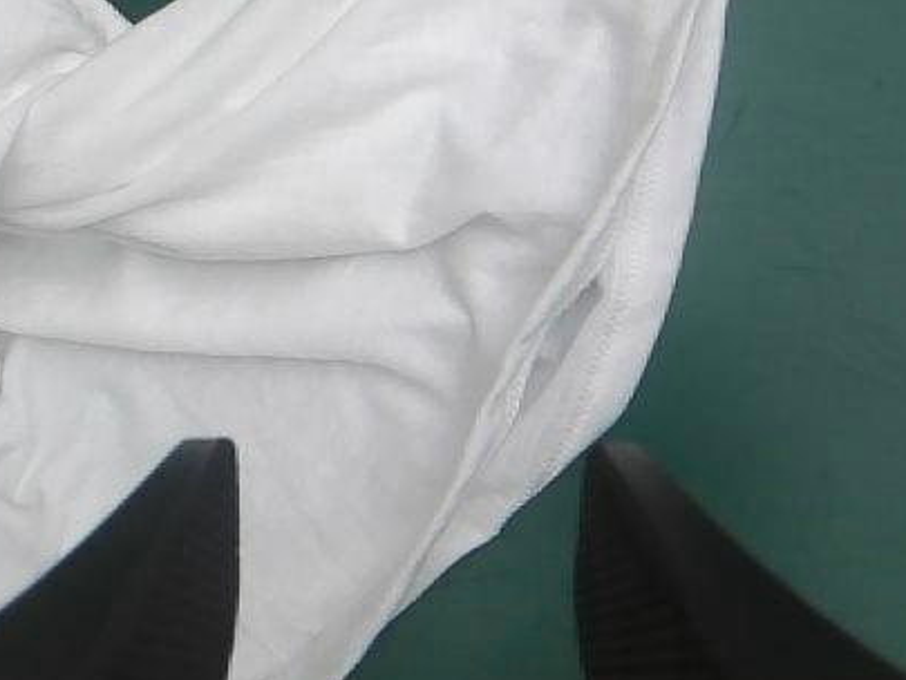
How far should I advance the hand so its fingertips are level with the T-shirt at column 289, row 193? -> About 173 millimetres, forward only.
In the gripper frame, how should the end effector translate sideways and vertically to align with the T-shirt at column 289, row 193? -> Go 30 millimetres left and 21 millimetres down.
